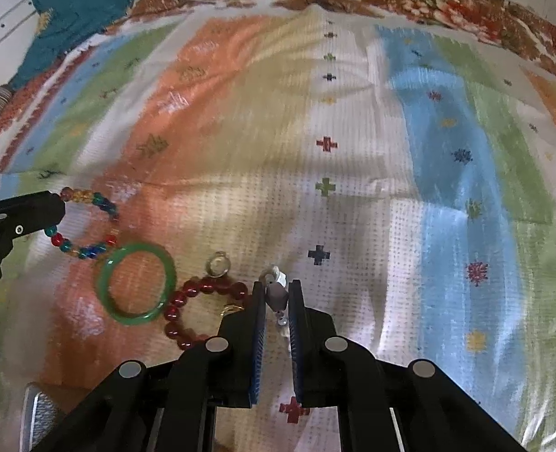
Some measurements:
Question: closest to cam between the spot at (x=457, y=147) and the spot at (x=89, y=318)? Tell me briefly.
Answer: the spot at (x=89, y=318)

Question: Compared with the spot at (x=284, y=405), is the spot at (x=495, y=136) farther from the camera?
Answer: Yes.

Question: I need to know: is the spot at (x=412, y=157) over 0.1 m from the camera?
Answer: Yes.

Question: Camera-to-spot at (x=252, y=330) range? Tell me briefly.
Answer: Depth: 0.087 m.

Question: Along the viewing direction, how far away is the spot at (x=302, y=43)? Tell me briefly.
Answer: 0.343 m, roughly.

